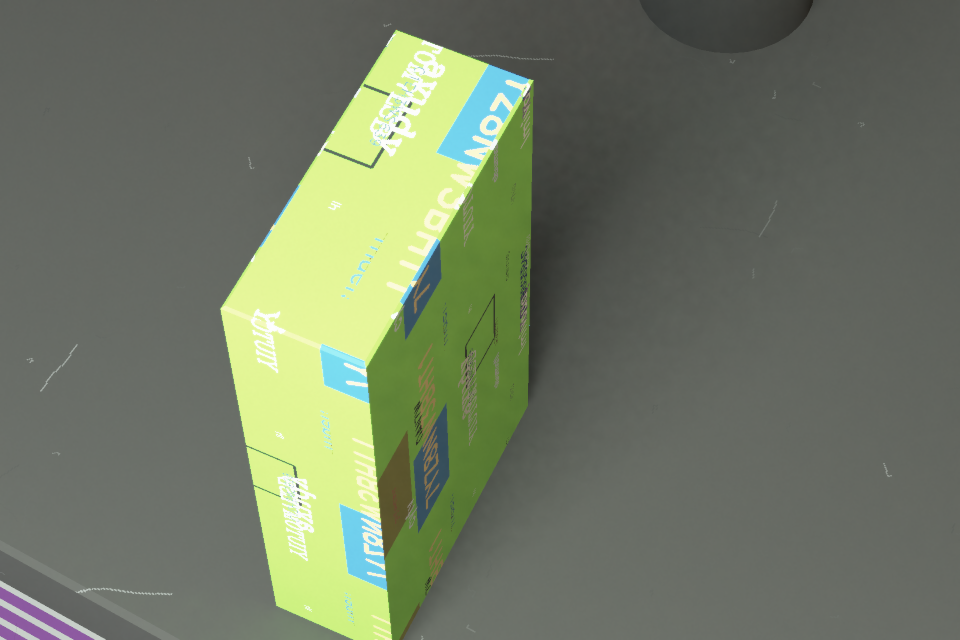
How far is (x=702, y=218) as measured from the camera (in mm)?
744

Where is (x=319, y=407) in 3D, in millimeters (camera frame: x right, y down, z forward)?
(-38, 21, 558)

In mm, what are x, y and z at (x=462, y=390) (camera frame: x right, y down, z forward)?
(-5, 19, 624)

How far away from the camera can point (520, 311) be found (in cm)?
65.3

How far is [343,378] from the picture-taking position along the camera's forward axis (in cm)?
54.1

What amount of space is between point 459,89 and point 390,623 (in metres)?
0.16

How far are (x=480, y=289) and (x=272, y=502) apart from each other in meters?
0.08

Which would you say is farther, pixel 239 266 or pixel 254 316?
pixel 239 266

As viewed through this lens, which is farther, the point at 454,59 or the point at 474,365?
the point at 474,365

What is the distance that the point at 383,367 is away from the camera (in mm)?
545

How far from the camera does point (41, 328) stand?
0.72m

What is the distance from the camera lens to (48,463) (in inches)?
27.54

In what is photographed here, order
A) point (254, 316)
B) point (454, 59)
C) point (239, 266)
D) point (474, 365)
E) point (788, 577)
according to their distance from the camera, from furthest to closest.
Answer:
point (239, 266) → point (788, 577) → point (474, 365) → point (454, 59) → point (254, 316)

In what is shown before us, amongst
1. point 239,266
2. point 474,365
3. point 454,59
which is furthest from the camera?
point 239,266

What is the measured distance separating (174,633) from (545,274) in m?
0.16

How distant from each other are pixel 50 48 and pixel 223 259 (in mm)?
104

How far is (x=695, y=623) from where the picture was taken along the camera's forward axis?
670 mm

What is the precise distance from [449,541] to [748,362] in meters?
0.11

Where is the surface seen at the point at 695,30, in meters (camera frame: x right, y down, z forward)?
(0.070, -0.094, 0.773)

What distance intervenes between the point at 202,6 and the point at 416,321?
0.27 m

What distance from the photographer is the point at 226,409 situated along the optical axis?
0.71 m

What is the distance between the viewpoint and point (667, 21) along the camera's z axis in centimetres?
77.8
